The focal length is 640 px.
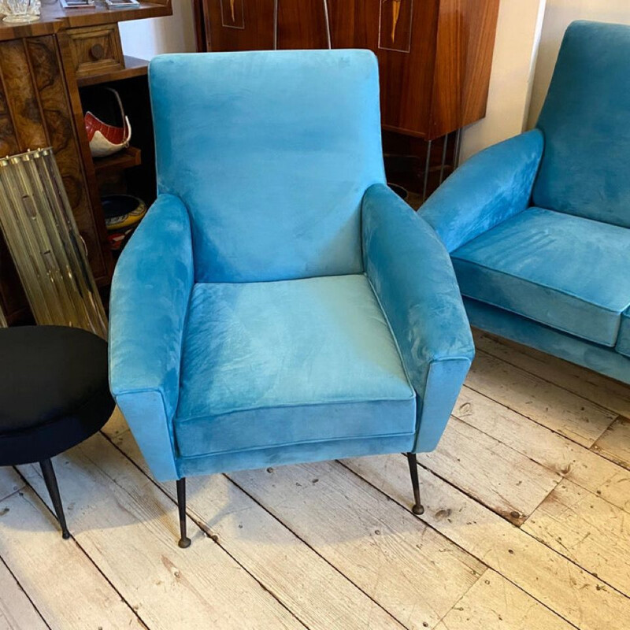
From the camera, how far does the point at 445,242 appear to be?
1.66m

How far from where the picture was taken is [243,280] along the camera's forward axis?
1602 millimetres

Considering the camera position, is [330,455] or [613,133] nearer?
[330,455]

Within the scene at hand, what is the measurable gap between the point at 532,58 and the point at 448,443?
1386 millimetres

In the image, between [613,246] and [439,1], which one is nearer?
[613,246]

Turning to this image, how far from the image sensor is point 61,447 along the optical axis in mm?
1302

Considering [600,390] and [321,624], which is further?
[600,390]

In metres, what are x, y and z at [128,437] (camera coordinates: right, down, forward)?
(-0.50, 0.33, 1.70)

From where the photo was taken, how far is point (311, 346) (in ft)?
4.30

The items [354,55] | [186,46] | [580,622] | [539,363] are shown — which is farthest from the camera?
[186,46]

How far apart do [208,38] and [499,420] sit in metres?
1.96

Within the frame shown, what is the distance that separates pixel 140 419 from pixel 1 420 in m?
0.33

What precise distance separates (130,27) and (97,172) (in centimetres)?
72

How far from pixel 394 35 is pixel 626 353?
131cm

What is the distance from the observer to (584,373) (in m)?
1.86

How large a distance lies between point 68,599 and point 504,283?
1.22m

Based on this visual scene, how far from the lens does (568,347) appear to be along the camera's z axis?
1569 mm

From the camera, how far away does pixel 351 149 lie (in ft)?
5.17

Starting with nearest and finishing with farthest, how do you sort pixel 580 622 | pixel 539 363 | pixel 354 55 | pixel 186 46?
pixel 580 622 → pixel 354 55 → pixel 539 363 → pixel 186 46

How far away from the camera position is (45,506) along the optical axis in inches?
59.2

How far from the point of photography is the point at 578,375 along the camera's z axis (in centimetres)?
186

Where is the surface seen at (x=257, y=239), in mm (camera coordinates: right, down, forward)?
(-144, -187, 1579)

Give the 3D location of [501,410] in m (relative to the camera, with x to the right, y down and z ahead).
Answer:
(0.51, 0.26, 1.75)
